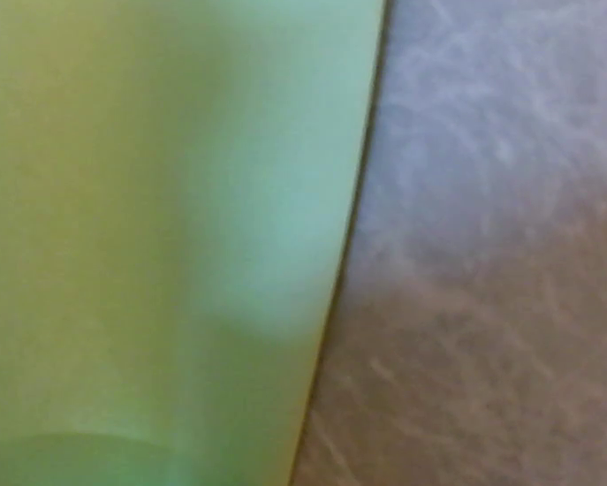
[INFO] real distance the spot at (323,72) to the spot at (464,370): 39 mm
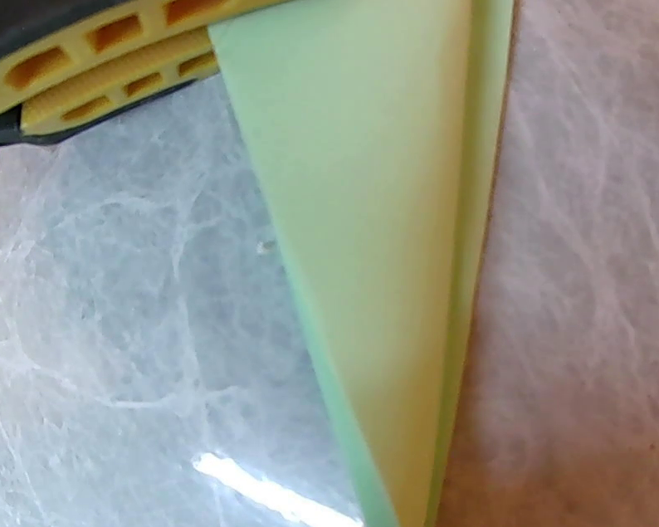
[INFO] real distance the spot at (403,238) to the spot at (192,340): 50 mm
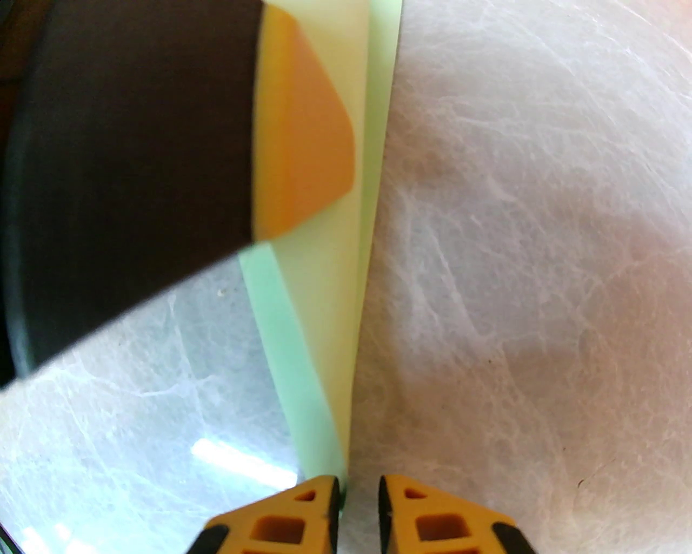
[INFO] real distance the spot at (588,218) to the spot at (377,179): 66 mm
